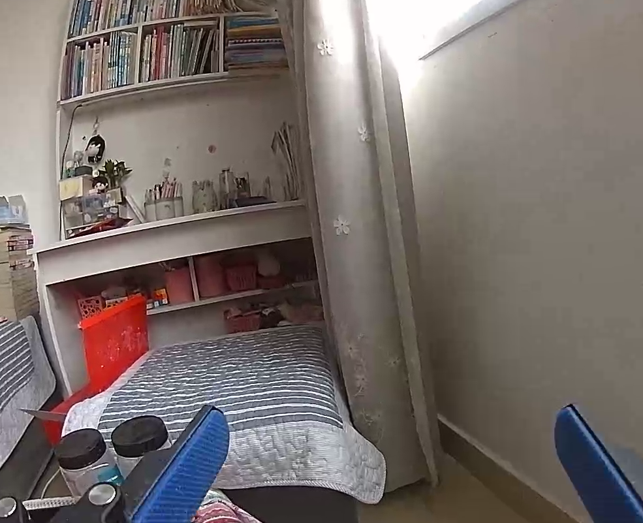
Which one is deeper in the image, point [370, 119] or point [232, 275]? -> Point [232, 275].
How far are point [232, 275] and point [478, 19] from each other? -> 1.159 m.
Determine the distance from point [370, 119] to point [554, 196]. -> 0.398 m.
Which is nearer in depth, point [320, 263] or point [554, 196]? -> Point [554, 196].
